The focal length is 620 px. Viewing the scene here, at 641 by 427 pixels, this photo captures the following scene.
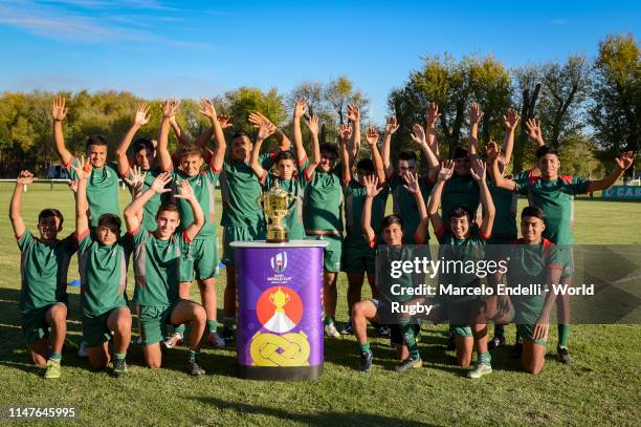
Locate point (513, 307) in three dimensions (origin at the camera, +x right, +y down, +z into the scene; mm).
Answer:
(1822, 889, 5820)

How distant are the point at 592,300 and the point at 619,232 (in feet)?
32.6

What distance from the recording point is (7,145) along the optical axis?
2776 inches

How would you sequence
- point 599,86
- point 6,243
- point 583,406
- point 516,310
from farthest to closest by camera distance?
point 599,86
point 6,243
point 516,310
point 583,406

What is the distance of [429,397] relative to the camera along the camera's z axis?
4.82 meters

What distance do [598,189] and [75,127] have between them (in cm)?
7121

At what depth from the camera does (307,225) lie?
6.74 metres

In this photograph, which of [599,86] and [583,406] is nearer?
[583,406]

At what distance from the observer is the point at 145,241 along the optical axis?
18.4ft

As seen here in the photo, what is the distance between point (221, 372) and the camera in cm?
541

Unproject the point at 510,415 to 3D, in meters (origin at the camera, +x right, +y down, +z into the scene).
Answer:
(1.36, 1.45, 4.42)

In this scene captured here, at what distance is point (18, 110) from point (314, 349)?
76969 millimetres

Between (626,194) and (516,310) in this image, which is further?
(626,194)

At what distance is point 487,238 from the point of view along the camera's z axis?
5812mm

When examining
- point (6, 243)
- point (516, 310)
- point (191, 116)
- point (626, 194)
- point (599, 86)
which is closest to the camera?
point (516, 310)

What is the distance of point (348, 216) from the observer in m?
6.79

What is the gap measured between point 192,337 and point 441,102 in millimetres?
52619

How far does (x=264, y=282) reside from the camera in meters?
5.11

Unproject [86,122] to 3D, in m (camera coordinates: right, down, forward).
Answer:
(-26.01, -10.12, 68.56)

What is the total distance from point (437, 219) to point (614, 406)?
210 cm

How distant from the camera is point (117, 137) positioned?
6619 centimetres

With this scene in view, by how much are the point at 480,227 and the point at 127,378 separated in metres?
3.46

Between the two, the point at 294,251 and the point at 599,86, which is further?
the point at 599,86
